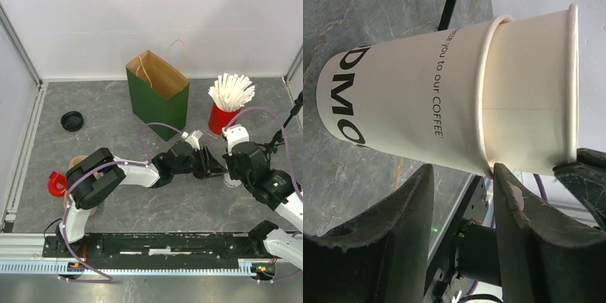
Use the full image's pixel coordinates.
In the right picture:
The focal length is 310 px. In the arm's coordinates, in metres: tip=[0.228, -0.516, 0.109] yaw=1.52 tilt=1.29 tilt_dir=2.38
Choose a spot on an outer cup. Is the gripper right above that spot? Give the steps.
Outer cup: at (402, 110)
Where the gripper would land: (462, 171)
Error right in the picture ≈ -0.007 m
Error up in the picture ≈ 0.030 m
Picture right, in the arm's axes = (cos(yaw), sin(yaw)) = (cos(1.52), sin(1.52)) = (0.051, 0.999)
Picture up, in the arm's axes = (-sin(yaw), cos(yaw)) = (-0.999, 0.051)
Move = error right × picture right + error up × picture up = -0.007 × (0.051, 0.999) + 0.030 × (-0.999, 0.051) = (-0.030, -0.005) m
Goal = tip + move = (0.228, -0.516) + (-0.030, -0.005) = (0.198, -0.521) m
Length of the move = √((-0.030)² + (-0.005)²) = 0.030 m
Lined up (within 0.02 m)? 0.030 ≥ 0.02, so no
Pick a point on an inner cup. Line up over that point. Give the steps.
Inner cup: at (530, 89)
Where the gripper would land: (462, 171)
Error right in the picture ≈ -0.010 m, ignoring height (the point only appears right of the landing spot because of the viewpoint)
Error up in the picture ≈ 0.038 m
Picture right, in the arm's axes = (cos(yaw), sin(yaw)) = (cos(1.52), sin(1.52)) = (0.051, 0.999)
Picture up, in the arm's axes = (-sin(yaw), cos(yaw)) = (-0.999, 0.051)
Move = error right × picture right + error up × picture up = -0.010 × (0.051, 0.999) + 0.038 × (-0.999, 0.051) = (-0.038, -0.008) m
Goal = tip + move = (0.228, -0.516) + (-0.038, -0.008) = (0.190, -0.524) m
Length of the move = √((-0.038)² + (-0.008)²) = 0.039 m
Already lined up (within 0.02 m)? 0.039 ≥ 0.02, so no
